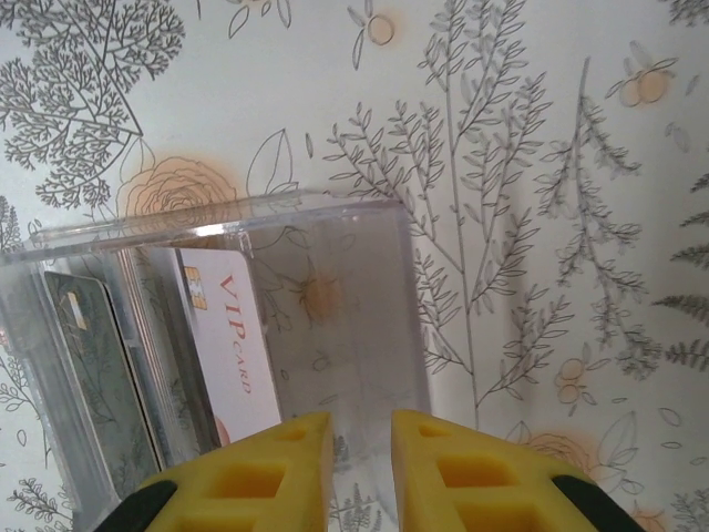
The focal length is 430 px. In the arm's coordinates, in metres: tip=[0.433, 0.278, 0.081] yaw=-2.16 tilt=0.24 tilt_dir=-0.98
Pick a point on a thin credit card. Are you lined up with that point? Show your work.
Thin credit card: at (80, 298)
Spot straight below the gripper: (343, 326)
Offset right in the image ~ -0.090 m
Offset up in the image ~ 0.014 m
Image right, in the arm's axes = (cos(yaw), sin(yaw)) = (cos(-2.16), sin(-2.16)) = (-0.556, -0.831)
Image up, in the arm's axes = (-sin(yaw), cos(yaw)) = (0.831, -0.556)
Move = offset right * image right + offset up * image up = -0.090 * (-0.556, -0.831) + 0.014 * (0.831, -0.556) = (0.062, 0.067) m
Target = tip + move = (0.433, 0.278) + (0.062, 0.067) = (0.495, 0.345) m
Length of the move = sqrt(0.062**2 + 0.067**2) = 0.091 m
Lined up (within 0.02 m)? 0.091 >= 0.02, so no
